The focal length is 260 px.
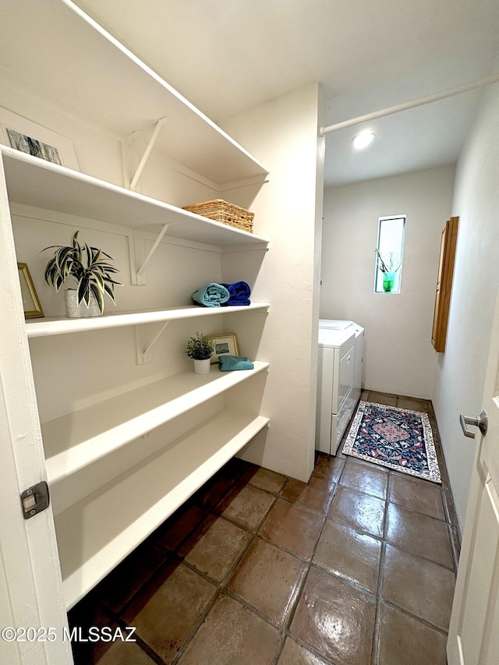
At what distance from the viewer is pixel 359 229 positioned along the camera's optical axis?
10.4 feet

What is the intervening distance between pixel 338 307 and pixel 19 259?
3210mm

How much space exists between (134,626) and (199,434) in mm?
844

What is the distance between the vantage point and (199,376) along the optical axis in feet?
5.19

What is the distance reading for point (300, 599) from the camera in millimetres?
1127

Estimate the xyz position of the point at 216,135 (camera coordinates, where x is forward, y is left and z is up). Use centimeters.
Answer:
(122, 15, 92)

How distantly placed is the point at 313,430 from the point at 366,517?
0.55m

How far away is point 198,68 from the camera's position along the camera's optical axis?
133 centimetres

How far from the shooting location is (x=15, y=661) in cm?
58

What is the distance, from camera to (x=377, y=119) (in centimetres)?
190

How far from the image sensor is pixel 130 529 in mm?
1018

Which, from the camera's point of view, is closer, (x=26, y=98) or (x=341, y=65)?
(x=26, y=98)

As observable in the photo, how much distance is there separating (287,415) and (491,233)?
1.52m

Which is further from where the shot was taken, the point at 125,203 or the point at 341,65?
the point at 341,65

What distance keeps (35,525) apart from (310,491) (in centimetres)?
155

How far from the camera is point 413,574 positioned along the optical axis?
1218 mm

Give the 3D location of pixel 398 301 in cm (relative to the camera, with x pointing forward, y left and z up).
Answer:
(308, -174, 37)

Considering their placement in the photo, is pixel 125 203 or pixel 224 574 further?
pixel 224 574

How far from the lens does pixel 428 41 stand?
122 centimetres

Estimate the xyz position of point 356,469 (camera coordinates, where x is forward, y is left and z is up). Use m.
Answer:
(1.94, -0.79, -1.02)

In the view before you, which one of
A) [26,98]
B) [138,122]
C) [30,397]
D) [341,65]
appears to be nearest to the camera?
[30,397]

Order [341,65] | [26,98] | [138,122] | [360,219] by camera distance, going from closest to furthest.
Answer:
[26,98] → [138,122] → [341,65] → [360,219]

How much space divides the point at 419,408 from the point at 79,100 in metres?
3.55
